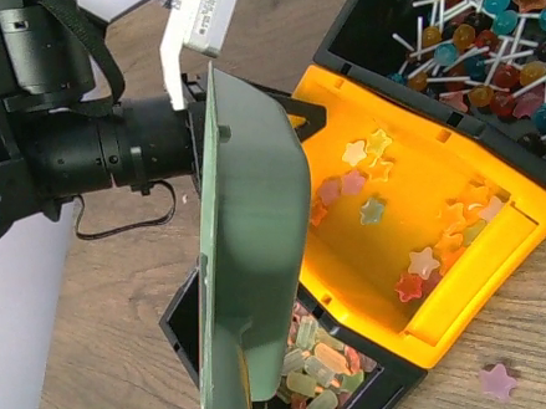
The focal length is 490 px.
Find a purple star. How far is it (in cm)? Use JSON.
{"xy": [496, 382], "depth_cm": 29.0}
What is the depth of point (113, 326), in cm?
62.4
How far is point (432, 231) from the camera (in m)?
0.33
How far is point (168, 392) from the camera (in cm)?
52.3
